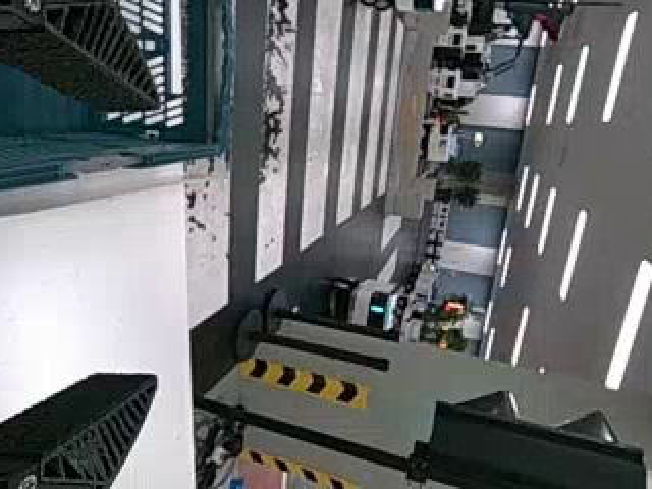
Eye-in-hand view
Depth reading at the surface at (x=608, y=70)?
581.2cm
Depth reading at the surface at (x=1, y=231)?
39.7cm
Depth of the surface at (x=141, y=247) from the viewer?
57.8cm
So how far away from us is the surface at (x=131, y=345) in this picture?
58.9cm
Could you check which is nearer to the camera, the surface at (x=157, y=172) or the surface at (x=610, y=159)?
the surface at (x=157, y=172)
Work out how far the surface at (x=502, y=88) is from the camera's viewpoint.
1277.4cm
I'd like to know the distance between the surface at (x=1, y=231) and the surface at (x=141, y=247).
18.9cm
